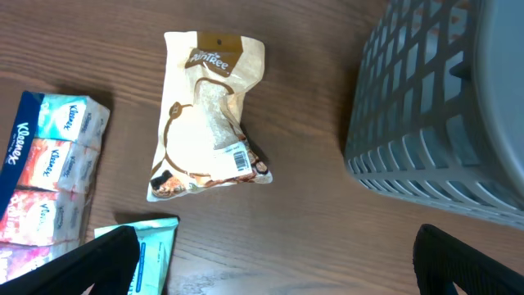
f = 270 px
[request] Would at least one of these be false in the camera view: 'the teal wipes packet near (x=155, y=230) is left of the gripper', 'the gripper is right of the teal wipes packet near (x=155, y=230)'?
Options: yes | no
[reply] no
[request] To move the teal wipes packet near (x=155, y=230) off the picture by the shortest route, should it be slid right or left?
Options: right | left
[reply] left
